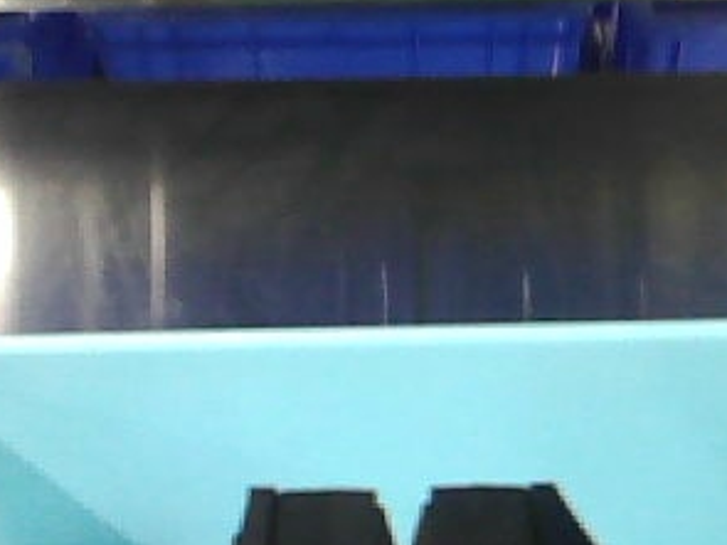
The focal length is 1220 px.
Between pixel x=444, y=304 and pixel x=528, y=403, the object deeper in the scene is pixel x=444, y=304.
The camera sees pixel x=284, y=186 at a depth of 0.47 meters.
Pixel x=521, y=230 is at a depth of 0.45 meters.
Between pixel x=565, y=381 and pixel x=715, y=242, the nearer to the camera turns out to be pixel x=565, y=381.
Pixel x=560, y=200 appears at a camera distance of 0.46 meters.
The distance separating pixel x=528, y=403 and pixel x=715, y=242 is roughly 0.18 meters.
